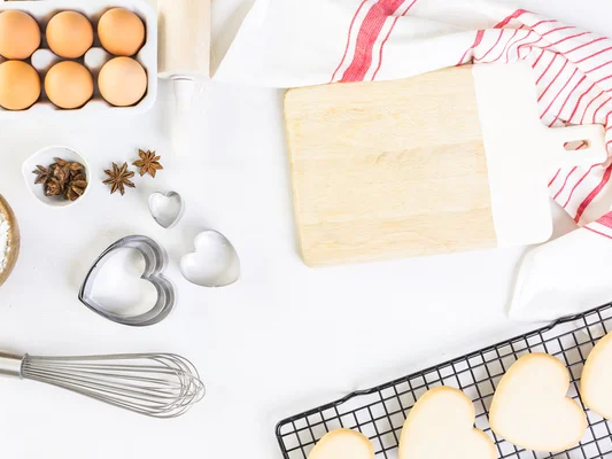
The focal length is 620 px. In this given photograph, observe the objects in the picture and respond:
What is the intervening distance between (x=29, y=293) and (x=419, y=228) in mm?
544

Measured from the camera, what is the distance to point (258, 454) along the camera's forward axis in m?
0.86

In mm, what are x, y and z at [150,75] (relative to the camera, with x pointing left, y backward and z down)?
(185, -733, -184)

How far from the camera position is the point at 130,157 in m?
0.85

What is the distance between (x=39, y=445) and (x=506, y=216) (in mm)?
718

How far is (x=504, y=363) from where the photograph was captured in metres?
0.88

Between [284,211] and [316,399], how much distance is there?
27 cm

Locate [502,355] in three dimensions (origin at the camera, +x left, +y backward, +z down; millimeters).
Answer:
(-279, -884, 179)

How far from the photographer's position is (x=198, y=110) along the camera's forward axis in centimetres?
85

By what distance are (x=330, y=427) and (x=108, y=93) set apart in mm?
534

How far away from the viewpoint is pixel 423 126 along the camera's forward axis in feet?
2.77

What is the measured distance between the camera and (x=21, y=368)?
2.65 ft

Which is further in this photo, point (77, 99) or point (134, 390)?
point (134, 390)

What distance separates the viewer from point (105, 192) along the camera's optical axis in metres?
0.85

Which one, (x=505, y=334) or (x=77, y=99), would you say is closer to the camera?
(x=77, y=99)

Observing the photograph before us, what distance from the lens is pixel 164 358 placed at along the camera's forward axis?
856 mm

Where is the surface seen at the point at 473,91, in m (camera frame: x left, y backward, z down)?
(-0.23, -0.85, -0.19)

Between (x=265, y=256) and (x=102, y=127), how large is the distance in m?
0.29

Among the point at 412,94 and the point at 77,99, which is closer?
the point at 77,99

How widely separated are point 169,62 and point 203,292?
0.31m

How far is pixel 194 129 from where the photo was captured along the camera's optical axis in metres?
0.86
